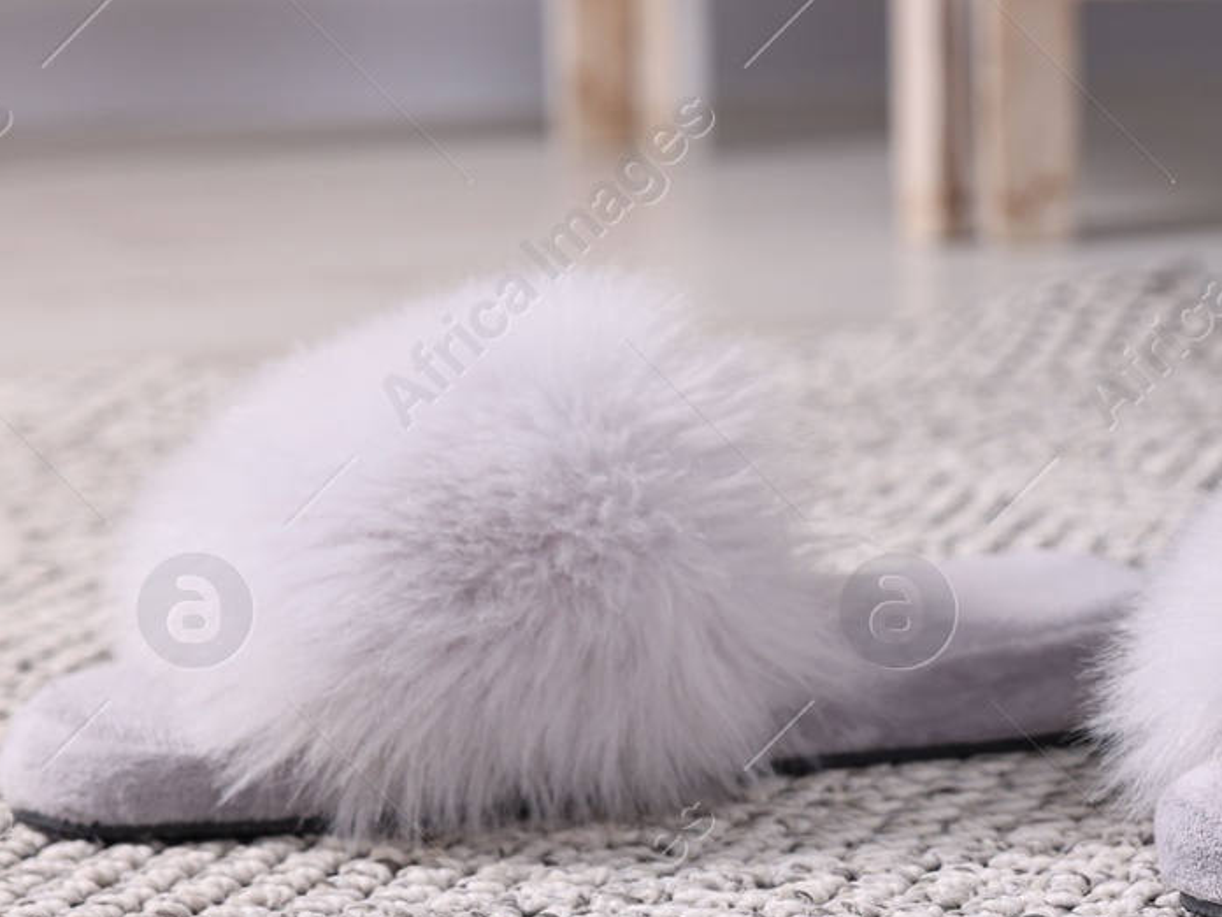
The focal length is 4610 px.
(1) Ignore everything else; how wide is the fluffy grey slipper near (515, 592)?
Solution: approx. 0.117 meters
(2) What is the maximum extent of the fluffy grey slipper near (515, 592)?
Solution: approx. 0.246 meters
